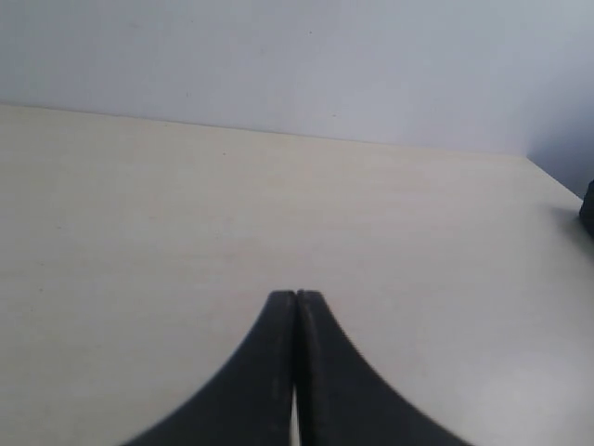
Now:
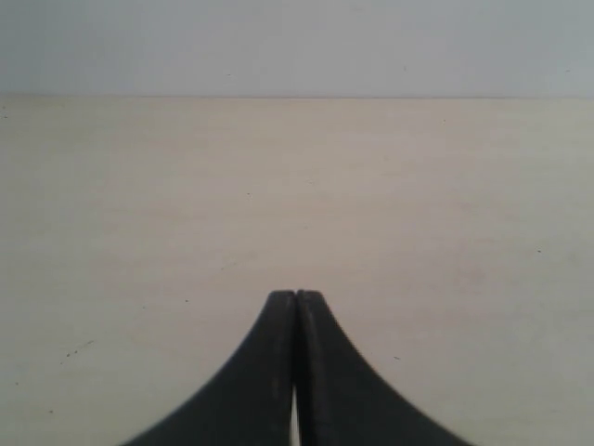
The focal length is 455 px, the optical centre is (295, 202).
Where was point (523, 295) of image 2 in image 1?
hidden
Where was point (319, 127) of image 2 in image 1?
[81, 151]
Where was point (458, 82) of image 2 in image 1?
[238, 113]
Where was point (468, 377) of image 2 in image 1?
out of view
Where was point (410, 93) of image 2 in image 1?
[191, 118]
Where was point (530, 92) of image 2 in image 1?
[302, 130]
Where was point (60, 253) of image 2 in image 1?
out of view
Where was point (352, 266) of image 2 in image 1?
[91, 338]
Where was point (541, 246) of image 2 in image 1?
hidden
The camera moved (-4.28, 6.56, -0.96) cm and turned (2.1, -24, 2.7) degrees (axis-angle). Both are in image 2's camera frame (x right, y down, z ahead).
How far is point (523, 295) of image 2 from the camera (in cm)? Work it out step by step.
In image 1: hidden, so can't triangulate
Depth by eye ≈ 36.4 cm
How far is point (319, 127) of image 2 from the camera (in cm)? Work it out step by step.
In image 1: (81, 151)
Lens distortion: small
Corrected for the turn = (81, 151) rotated by (-2.1, 24, -2.7) degrees = (284, 177)
Disparity in y = 177 - 127 = 50 px
Pixels from centre = 177 - 202 = -25 px
Depth = (focal length * move down - pixels from centre * move ahead) / disparity = (455 * 6.56 - (-25) * (-0.96)) / 50 = (2984.8 - 24) / 50 = 2960.8 / 50 = 59.2 cm
